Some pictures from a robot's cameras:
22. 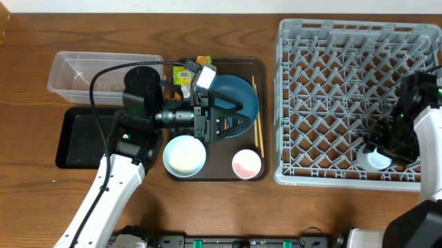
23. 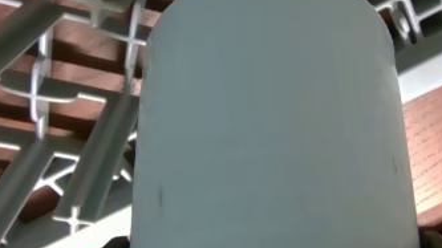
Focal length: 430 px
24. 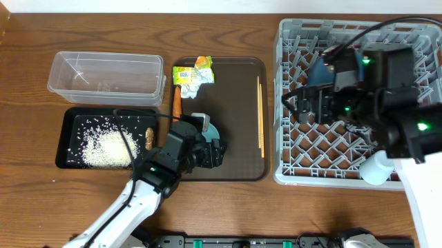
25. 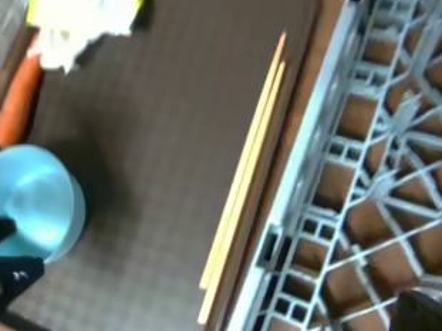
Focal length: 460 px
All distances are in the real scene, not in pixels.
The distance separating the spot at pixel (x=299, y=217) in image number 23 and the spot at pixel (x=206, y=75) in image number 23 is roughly 0.03 meters.
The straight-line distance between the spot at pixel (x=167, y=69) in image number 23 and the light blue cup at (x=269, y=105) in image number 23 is 0.03 meters.
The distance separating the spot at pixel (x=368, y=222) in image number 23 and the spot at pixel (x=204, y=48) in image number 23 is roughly 0.05 meters.
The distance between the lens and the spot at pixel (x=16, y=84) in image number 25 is 0.46 meters.
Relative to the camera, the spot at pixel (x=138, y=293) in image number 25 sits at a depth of 0.41 meters.
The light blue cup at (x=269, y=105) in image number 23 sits 0.08 meters from the camera.
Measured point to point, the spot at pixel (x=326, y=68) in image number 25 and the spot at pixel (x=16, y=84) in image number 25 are 0.32 meters apart.
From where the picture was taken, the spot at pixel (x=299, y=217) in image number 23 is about 0.07 meters away.
